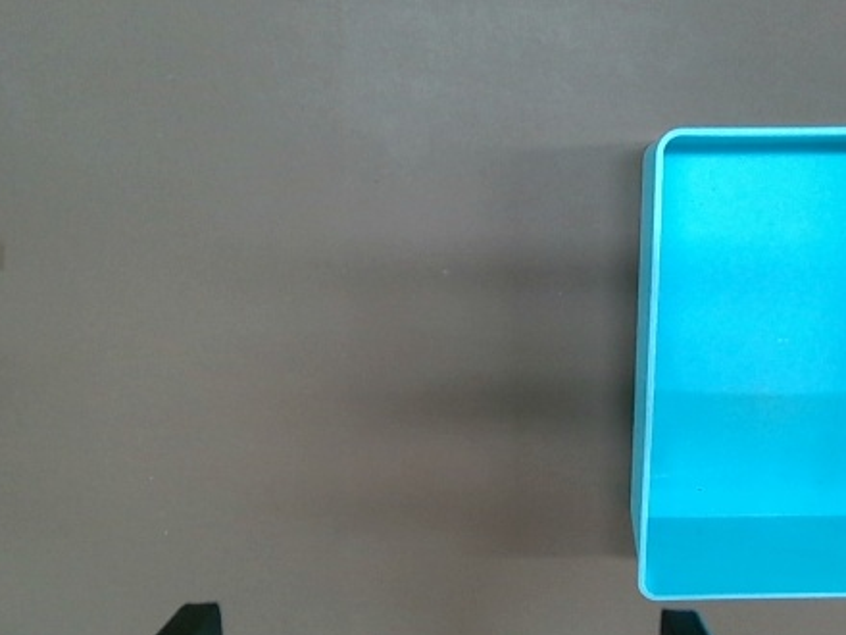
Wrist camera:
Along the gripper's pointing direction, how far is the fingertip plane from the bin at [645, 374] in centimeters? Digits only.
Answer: 33.6
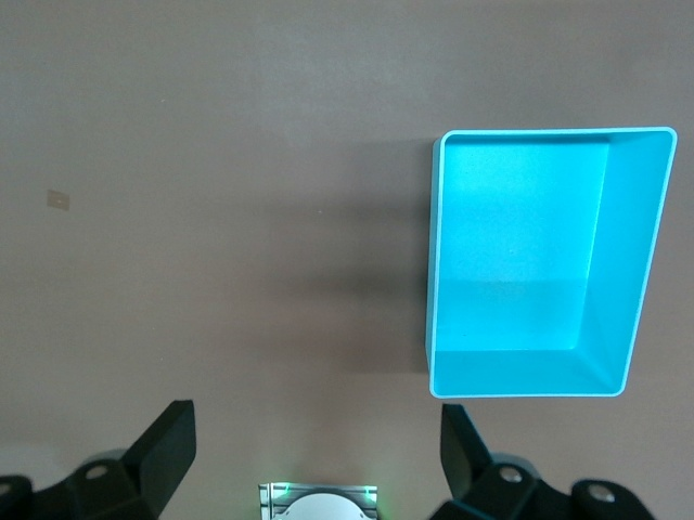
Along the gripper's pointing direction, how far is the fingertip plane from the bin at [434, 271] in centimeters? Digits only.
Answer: 32.4
